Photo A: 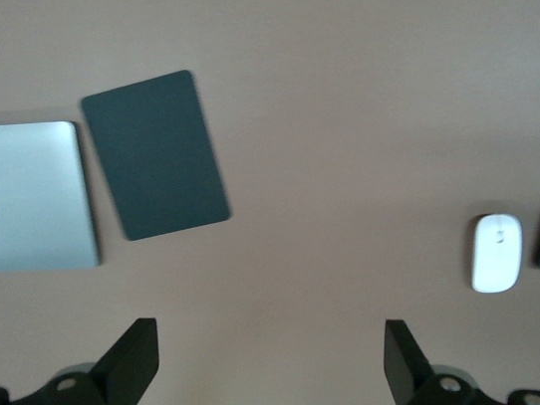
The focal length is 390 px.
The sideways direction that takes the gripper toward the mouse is right.
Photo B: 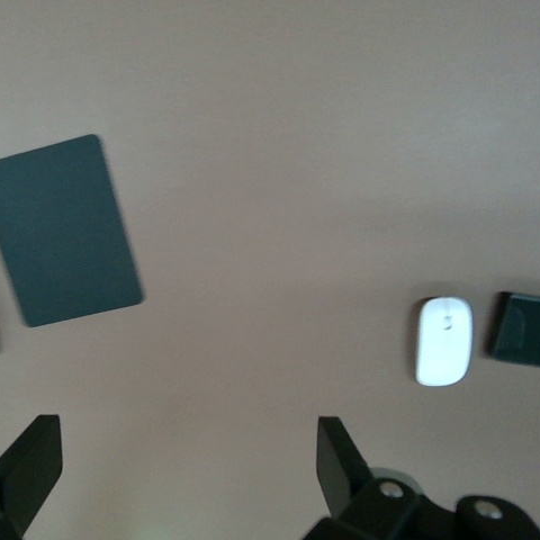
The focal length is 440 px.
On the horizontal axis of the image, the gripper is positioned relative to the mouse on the left.
